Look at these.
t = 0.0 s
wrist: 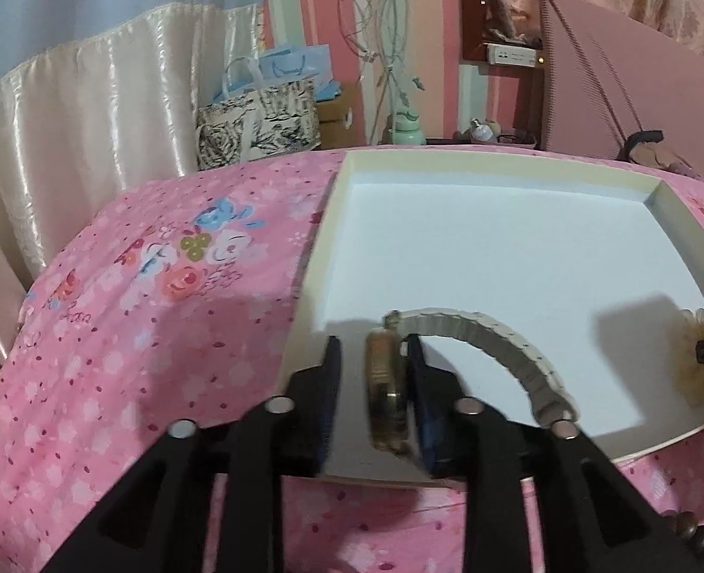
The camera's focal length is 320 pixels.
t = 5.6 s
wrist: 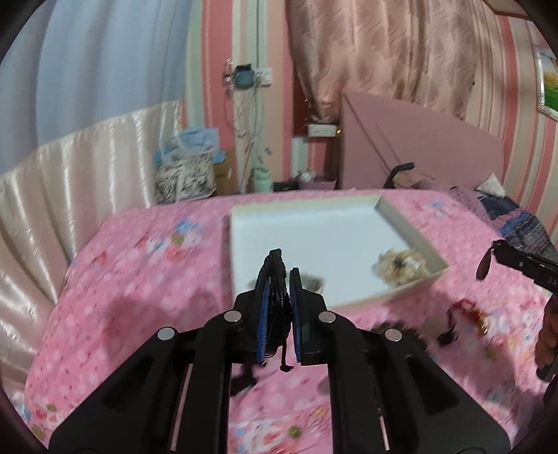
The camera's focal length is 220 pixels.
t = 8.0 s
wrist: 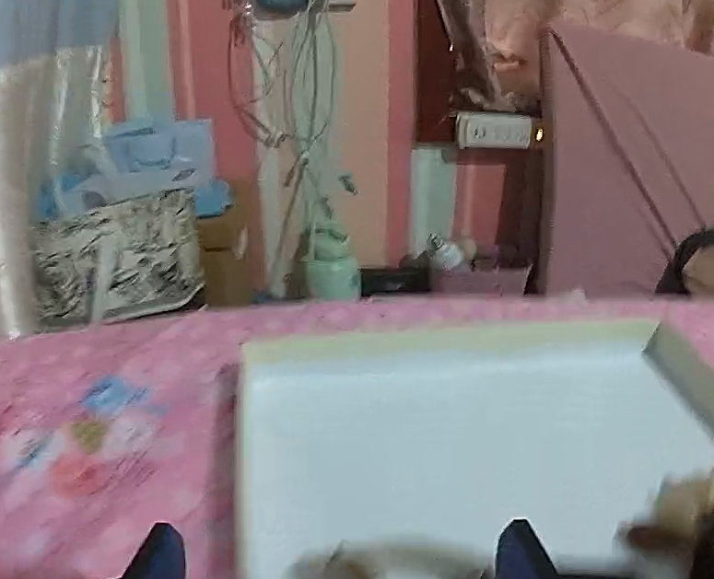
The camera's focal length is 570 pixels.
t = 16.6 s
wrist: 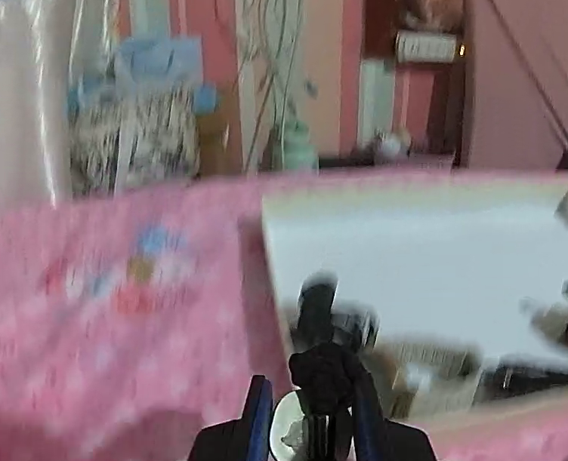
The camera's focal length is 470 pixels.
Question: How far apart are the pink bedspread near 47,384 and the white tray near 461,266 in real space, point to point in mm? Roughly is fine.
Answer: 327 mm

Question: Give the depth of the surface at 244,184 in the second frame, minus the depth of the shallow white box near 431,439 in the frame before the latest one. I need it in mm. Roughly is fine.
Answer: 832 mm

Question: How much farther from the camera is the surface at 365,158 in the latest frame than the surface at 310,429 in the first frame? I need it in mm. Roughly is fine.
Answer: 1082 mm

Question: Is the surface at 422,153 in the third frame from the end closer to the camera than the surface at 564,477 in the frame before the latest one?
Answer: no

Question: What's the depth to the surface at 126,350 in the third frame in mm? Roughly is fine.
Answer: 411 mm

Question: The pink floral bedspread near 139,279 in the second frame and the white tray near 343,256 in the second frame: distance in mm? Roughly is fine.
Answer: 328 mm

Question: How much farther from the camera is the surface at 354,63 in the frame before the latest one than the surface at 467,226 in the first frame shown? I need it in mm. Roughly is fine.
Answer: 771 mm

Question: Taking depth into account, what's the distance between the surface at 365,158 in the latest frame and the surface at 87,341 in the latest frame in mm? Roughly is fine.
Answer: 966 mm

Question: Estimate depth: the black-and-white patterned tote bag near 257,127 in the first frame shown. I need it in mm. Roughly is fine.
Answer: 502 mm

